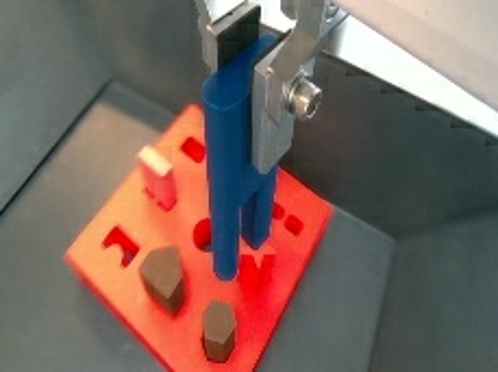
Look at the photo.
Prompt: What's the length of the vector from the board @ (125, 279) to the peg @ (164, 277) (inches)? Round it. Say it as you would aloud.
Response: three inches

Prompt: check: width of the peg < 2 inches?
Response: yes

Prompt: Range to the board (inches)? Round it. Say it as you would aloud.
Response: fifteen inches

